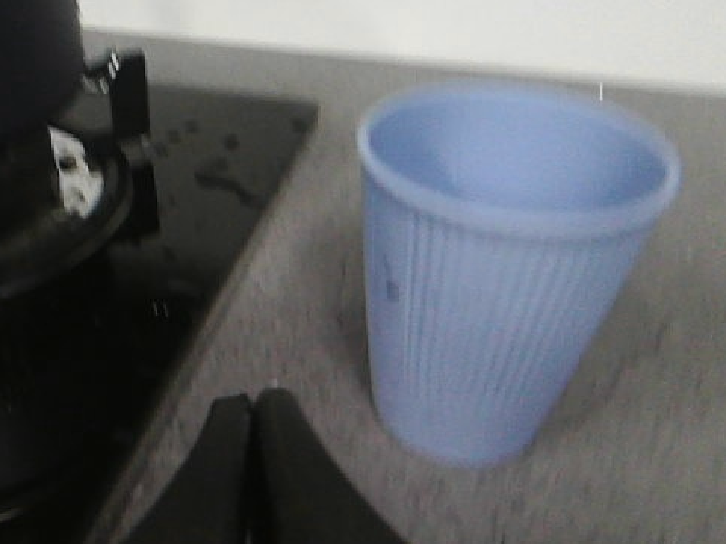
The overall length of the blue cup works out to 12 cm.
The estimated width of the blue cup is 8 cm.
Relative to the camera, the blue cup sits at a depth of 18 cm.
